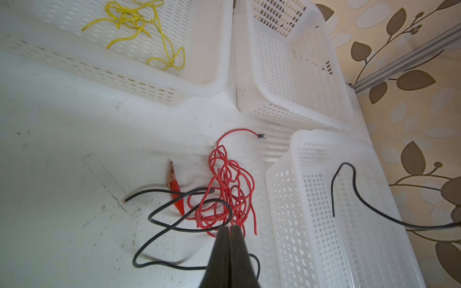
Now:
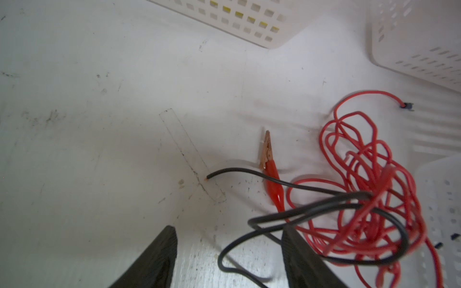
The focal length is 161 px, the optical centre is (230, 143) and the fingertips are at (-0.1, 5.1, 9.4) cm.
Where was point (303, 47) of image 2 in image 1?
[195, 103]
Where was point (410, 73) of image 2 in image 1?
[260, 117]
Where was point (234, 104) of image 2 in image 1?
[146, 145]
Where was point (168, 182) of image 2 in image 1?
[92, 209]
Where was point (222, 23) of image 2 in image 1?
[133, 91]
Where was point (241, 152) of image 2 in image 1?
[153, 177]
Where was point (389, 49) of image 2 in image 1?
[246, 103]
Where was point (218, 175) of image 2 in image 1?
[135, 197]
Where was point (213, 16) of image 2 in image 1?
[125, 88]
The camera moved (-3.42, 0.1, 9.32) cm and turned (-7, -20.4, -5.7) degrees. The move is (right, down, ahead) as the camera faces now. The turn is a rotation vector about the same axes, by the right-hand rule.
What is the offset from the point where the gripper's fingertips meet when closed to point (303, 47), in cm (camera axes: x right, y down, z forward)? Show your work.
Match in image 1: (195, 103)
Lens distortion: small
Corrected for the turn = (195, 103) rotated by (7, 20.4, 5.7) degrees = (258, 81)
Parallax in x = 258 - 303 = -45 px
Pixels from centre = 258 - 230 = 28 px
Depth = (focal length · move right - pixels from centre · move ahead) / parallax = (161 · (-3.42) - 28 · 9.32) / (-45) = (-550.62 - 260.96) / (-45) = -811.58 / (-45) = 18.0 cm
Right of the camera ≈ 8.2 cm
Down from the camera ≈ -10.1 cm
Offset = (right, down, depth) - fingertips = (8.2, -10.1, 18.0) - (-0.1, 5.1, 9.4) = (8.3, -15.2, 8.6) cm
Would closing now pinch that exact spot? no
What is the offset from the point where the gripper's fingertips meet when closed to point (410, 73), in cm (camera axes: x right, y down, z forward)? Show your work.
Match in image 1: (260, 117)
Lens distortion: small
Corrected for the turn = (260, 117) rotated by (7, 20.4, 5.7) degrees = (333, 97)
Parallax in x = 333 - 410 = -77 px
Pixels from centre = 333 - 230 = 103 px
Depth = (focal length · move right - pixels from centre · move ahead) / parallax = (161 · (-3.42) - 103 · 9.32) / (-77) = (-550.62 - 959.96) / (-77) = -1510.58 / (-77) = 19.6 cm
Right of the camera ≈ 22.1 cm
Down from the camera ≈ -8.1 cm
Offset = (right, down, depth) - fingertips = (22.1, -8.1, 19.6) - (-0.1, 5.1, 9.4) = (22.2, -13.2, 10.2) cm
Would closing now pinch that exact spot? no
